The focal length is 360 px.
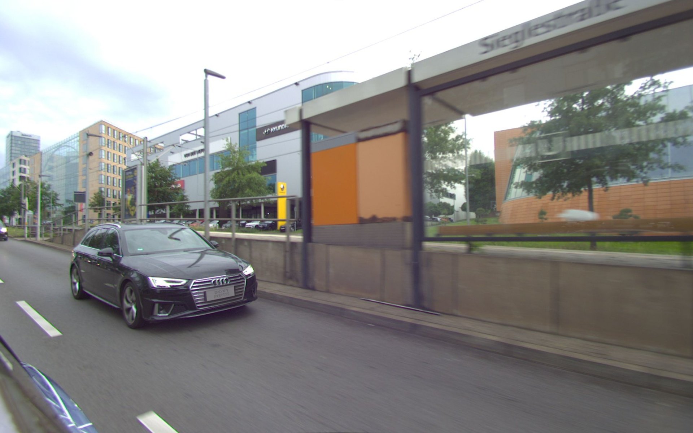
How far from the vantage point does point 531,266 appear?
4248mm

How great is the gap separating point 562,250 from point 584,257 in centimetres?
88

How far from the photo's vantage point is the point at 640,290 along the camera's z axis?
360 cm

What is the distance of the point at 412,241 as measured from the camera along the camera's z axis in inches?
218

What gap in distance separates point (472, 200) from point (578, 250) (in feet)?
7.10

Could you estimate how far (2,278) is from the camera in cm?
950

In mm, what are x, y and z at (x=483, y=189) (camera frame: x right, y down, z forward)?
(1828, -326, 4619)

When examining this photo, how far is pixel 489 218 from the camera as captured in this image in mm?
4603

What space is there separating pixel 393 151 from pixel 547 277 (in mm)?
2689

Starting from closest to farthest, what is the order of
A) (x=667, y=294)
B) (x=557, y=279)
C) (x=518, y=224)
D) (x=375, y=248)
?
1. (x=667, y=294)
2. (x=557, y=279)
3. (x=518, y=224)
4. (x=375, y=248)

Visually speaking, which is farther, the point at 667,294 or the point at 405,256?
the point at 405,256

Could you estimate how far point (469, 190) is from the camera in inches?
190

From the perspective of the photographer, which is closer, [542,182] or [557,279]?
[557,279]

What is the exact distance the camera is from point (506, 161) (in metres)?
4.44

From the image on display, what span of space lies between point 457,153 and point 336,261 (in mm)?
2738

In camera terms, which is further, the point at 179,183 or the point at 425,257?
the point at 179,183

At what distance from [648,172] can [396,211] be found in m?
22.4

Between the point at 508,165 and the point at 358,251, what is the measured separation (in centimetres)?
263

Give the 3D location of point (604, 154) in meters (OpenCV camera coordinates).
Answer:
(14.03, -3.14, 19.22)

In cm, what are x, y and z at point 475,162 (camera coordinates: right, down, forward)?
(176, -67, 473)

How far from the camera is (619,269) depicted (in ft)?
12.2

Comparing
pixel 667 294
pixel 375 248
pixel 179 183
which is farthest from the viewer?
pixel 179 183

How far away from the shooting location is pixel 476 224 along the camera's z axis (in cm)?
479
